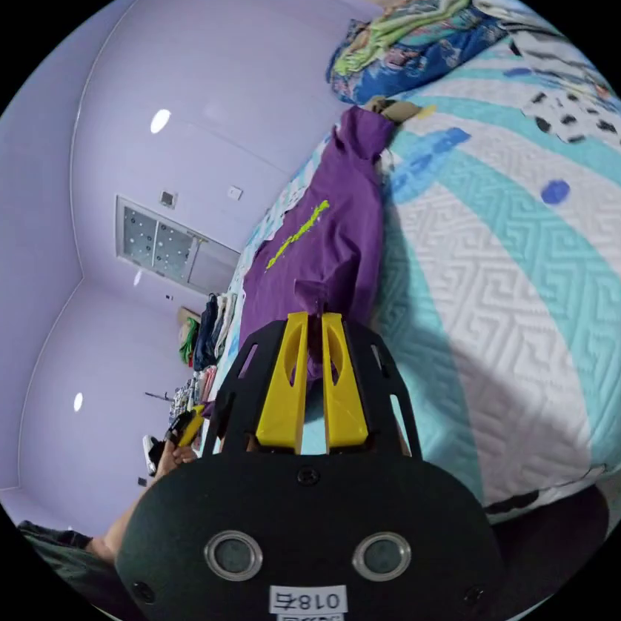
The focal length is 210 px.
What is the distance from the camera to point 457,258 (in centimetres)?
15.3

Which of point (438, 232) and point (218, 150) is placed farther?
point (218, 150)

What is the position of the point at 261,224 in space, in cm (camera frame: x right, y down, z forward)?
(-40.3, -71.4, 161.9)

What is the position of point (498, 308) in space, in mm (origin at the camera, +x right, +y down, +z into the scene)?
(132, -2, 110)

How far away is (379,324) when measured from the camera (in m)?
0.20

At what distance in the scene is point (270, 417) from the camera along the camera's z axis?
65mm

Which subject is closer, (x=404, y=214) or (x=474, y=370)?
(x=474, y=370)

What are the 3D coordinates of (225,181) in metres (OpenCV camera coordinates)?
(-0.691, -1.042, 1.431)

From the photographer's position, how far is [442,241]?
0.17 metres

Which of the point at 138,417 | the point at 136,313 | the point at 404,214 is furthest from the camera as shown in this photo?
the point at 136,313

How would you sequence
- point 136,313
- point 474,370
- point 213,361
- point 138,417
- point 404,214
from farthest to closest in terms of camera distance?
point 136,313 > point 138,417 > point 213,361 > point 404,214 > point 474,370

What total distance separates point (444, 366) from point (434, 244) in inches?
4.76

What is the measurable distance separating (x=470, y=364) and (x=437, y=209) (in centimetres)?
17.1

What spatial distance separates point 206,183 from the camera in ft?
4.67

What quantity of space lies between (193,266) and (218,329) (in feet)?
5.24

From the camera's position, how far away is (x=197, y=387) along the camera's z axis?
31.81 inches

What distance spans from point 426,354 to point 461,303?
0.162ft

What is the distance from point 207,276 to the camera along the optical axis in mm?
2310

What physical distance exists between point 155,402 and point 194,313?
4.605 ft

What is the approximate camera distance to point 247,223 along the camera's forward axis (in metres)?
1.75

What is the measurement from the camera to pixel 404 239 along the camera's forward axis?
0.22m

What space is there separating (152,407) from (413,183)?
3352 mm

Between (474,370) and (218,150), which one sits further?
(218,150)
